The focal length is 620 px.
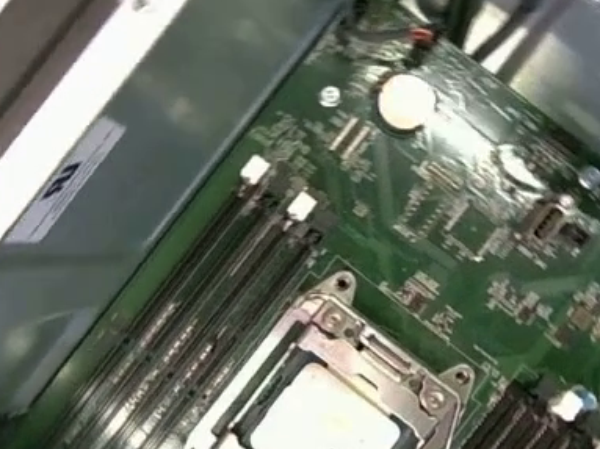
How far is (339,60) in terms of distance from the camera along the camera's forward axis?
0.236m

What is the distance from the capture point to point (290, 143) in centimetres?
23.4

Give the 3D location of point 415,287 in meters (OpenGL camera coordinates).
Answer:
(0.043, -0.023, -0.233)

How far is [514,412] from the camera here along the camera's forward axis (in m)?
0.226

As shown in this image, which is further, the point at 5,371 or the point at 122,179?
the point at 5,371

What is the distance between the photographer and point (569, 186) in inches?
9.28

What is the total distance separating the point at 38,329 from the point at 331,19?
0.479 feet

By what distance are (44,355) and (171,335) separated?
0.045 m

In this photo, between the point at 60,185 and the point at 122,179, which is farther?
the point at 122,179

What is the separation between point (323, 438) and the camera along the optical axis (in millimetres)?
221

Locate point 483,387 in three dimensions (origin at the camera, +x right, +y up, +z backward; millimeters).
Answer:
(68, -61, -231)

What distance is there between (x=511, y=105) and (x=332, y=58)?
69 millimetres

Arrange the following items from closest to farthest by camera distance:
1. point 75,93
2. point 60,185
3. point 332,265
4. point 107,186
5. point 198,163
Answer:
point 75,93, point 60,185, point 107,186, point 198,163, point 332,265

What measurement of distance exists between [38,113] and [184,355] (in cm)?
16.0

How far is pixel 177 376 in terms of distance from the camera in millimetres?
226

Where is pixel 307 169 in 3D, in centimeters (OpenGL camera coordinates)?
(0.3, 2.0, -23.4)

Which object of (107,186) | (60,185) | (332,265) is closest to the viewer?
(60,185)

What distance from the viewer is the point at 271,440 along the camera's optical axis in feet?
0.725

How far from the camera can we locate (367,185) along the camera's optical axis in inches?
9.21

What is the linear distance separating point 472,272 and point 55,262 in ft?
0.493

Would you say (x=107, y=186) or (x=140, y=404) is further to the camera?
(x=140, y=404)

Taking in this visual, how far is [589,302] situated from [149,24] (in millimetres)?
207

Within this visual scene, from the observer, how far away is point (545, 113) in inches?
9.31
